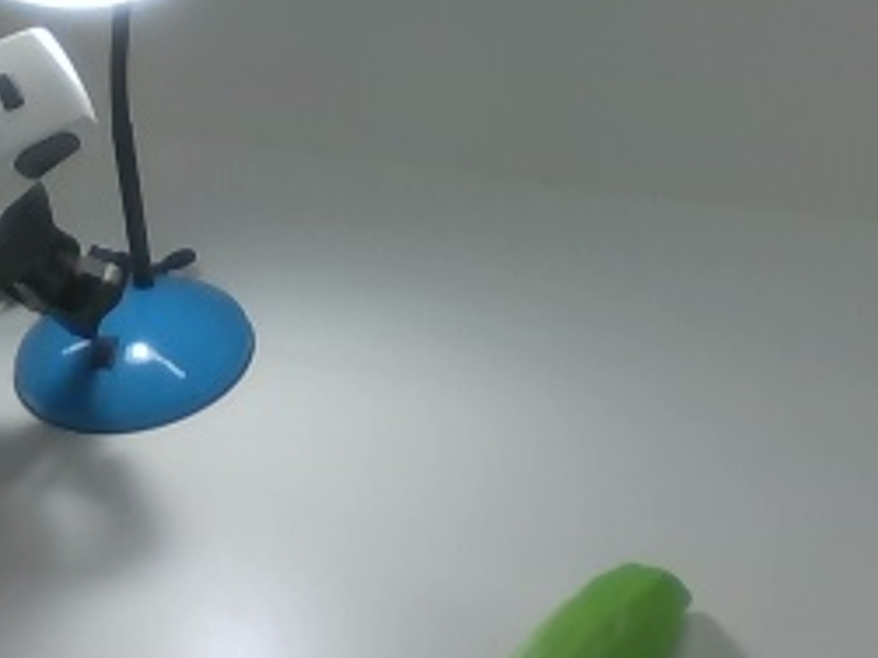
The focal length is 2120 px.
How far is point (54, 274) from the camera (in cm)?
108.0
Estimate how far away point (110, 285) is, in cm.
108.3
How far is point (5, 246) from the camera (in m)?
1.033
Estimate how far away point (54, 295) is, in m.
1.114
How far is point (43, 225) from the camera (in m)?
1.055
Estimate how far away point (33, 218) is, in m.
1.045
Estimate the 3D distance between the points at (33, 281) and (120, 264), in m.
0.046
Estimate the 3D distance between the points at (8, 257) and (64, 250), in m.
0.045
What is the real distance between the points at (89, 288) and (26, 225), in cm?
6.7
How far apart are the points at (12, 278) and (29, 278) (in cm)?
3.4
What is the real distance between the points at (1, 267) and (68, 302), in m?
0.093
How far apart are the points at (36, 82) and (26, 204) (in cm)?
7.0
